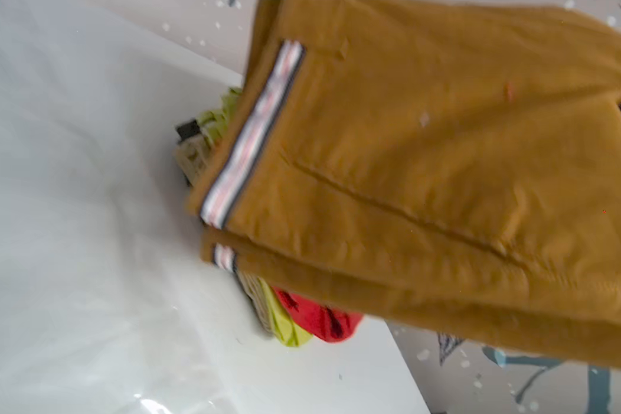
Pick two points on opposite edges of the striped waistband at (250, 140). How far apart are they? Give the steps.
Actual size ≈ 12.9 cm
Endpoints: (209, 224), (299, 42)
Size in pixels = sqrt((299 - 209)^2 + (224 - 42)^2) = 203 px
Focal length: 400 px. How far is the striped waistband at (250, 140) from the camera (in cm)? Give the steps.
Depth = focal length * actual size / size in pixels = 400 * 12.9 / 203 = 25.4 cm
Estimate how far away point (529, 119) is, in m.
0.220
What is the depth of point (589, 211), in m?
0.196
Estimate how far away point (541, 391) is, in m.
0.662
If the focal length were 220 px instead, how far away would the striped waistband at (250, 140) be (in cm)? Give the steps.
Depth = focal length * actual size / size in pixels = 220 * 12.9 / 203 = 14.0 cm
